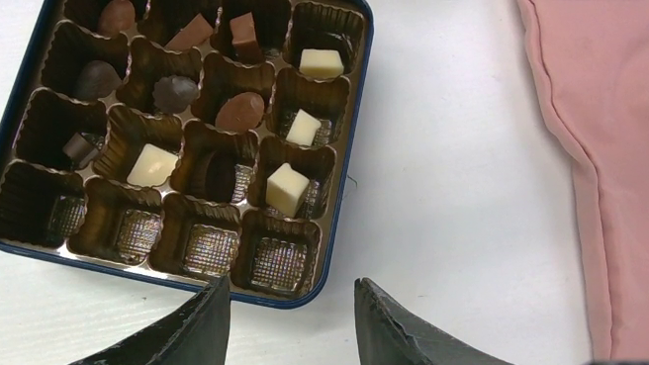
[request] For someone standing behind the camera and looking the same way, is the pink cloth at <622, 52> to their right or left?
[reply] right
[request] Suppose the tray at <62, 214> and a cup placed at the exact middle of the image trade positions. Which way does the tray at <62, 214> travel, left or right?
[reply] right
